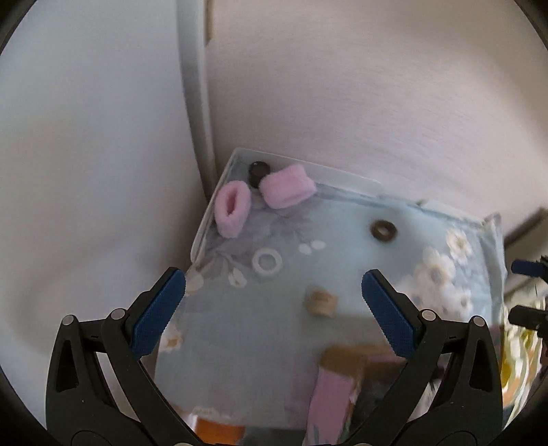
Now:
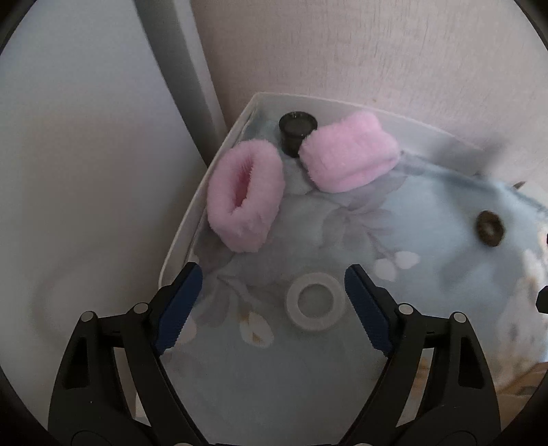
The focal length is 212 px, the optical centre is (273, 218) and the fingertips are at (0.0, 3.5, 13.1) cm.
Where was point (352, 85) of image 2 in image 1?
[292, 148]
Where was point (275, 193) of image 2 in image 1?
[247, 208]
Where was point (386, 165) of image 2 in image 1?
[307, 194]
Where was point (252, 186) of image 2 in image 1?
[236, 204]
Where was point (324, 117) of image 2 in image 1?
[274, 166]
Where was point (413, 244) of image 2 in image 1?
[323, 237]
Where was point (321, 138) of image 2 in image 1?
[271, 179]
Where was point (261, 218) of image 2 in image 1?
[240, 220]
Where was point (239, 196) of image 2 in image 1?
[230, 209]
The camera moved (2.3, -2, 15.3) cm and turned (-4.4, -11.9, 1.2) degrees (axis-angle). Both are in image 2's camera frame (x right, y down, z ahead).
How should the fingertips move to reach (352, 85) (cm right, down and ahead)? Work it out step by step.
Same point in image 1: (292, 148)
Lens distortion: too large to triangulate
Depth ≈ 15.4 cm
Right of the camera ≈ 7.1 cm
Down from the camera ≈ -12.0 cm
From the fingertips = (right, down, depth) − fingertips = (7.1, -12.0, 15.4) − (0.0, 3.5, 13.1) = (7.1, -15.5, 2.3) cm
Would the fingertips close on that exact spot? no
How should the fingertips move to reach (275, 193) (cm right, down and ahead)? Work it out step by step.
Same point in image 1: (247, 208)
Lens distortion: too large to triangulate
Depth ≈ 14.5 cm
Right of the camera = (x − centre x) × depth ÷ focal length = (275 − 273) × 14.5 ÷ 212 = 0.1 cm
Down from the camera = (y − centre y) × depth ÷ focal length = (193 − 218) × 14.5 ÷ 212 = -1.7 cm
From the fingertips = (right, down, depth) − fingertips = (0.1, -1.7, 14.5) − (0.0, 3.5, 13.1) = (0.1, -5.2, 1.4) cm
Would the fingertips close on that exact spot? no
